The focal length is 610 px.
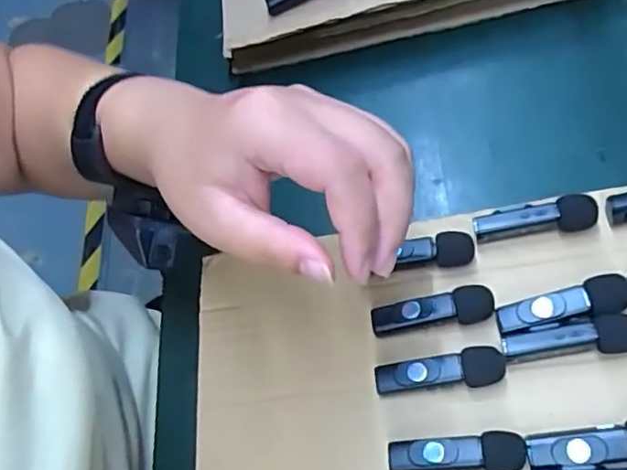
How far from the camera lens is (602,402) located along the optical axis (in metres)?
0.298

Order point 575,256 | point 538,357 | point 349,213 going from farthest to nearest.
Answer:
point 575,256 > point 538,357 > point 349,213

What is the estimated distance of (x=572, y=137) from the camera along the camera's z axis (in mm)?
422

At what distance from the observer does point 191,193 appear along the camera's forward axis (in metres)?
0.247

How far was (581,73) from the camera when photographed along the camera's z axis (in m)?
0.426

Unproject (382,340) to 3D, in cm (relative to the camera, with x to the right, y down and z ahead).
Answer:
(3.8, 5.9, 33.9)

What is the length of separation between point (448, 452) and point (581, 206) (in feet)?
0.489

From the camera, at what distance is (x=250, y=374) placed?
1.135 feet

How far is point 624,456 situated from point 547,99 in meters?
0.255

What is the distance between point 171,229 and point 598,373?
23.5 cm

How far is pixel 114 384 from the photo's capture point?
387 mm

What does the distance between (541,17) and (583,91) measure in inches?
2.96

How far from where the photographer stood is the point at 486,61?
0.462m

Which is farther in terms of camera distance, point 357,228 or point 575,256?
point 575,256

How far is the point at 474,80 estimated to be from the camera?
0.461 metres

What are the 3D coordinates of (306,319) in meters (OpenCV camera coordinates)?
(-0.004, 0.049, 0.354)

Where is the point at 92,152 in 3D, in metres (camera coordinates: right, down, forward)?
(-0.118, -0.044, 0.331)

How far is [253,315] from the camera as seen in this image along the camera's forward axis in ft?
1.190

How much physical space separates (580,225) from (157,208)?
0.233m

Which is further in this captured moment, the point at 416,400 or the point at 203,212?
the point at 416,400

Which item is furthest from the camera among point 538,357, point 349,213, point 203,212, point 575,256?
point 575,256

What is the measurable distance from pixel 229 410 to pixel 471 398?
0.131 m
